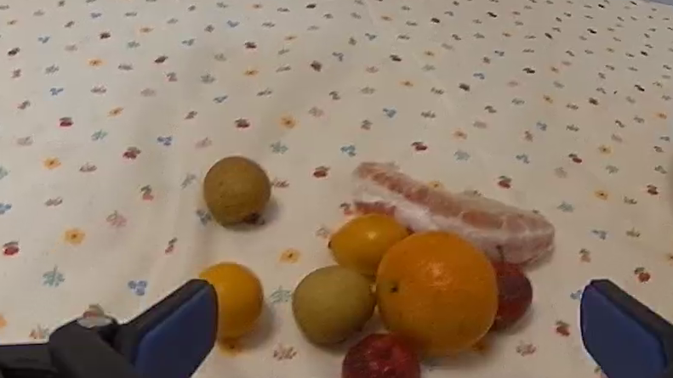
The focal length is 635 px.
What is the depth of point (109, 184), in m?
0.245
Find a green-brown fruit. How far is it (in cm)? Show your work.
Position in the image: (332, 304)
Edge pixels: (298, 326), (368, 282)
Size in pixels = sqrt((368 - 298)^2 + (326 - 282)^2) = 83 px
Actual size ≈ 2.8 cm
Depth = focal length * actual size / size in pixels = 635 * 2.8 / 83 = 21.4 cm
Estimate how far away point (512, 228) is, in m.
0.251
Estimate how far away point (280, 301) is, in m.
0.220
